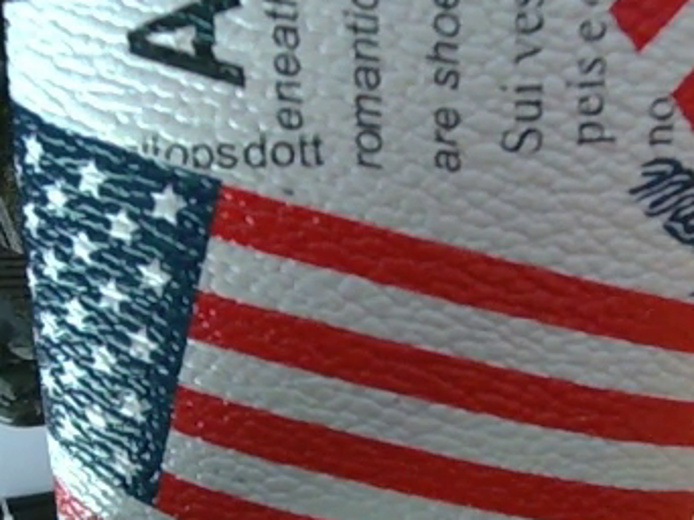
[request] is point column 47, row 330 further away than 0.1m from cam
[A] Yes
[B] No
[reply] B
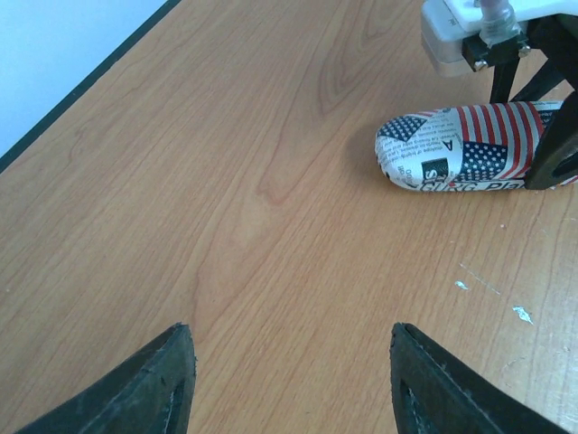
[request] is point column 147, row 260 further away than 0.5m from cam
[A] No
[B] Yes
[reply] A
